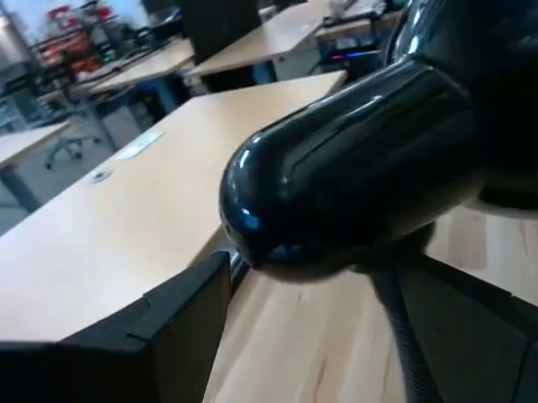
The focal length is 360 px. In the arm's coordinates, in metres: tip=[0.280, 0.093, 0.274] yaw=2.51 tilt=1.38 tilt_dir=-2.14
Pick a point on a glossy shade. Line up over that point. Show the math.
Glossy shade: pixel (490, 124)
Going straight down, the gripper lands at: (320, 268)
Offset right in the picture ≈ 0.054 m
Offset up in the picture ≈ 0.009 m
Picture right, in the arm's axes = (cos(yaw), sin(yaw)) = (cos(2.51), sin(2.51)) = (-0.807, 0.590)
Picture up, in the arm's axes = (-sin(yaw), cos(yaw)) = (-0.590, -0.807)
Move = offset right · picture right + offset up · picture up = 0.054 · (-0.807, 0.590) + 0.009 · (-0.590, -0.807) = (-0.049, 0.025) m
Goal = tip + move = (0.280, 0.093) + (-0.049, 0.025) = (0.231, 0.118) m
Length of the move = √((-0.049)² + 0.025²) = 0.055 m
Lined up before moving (within 0.02 m)? 0.055 ≥ 0.02, so no
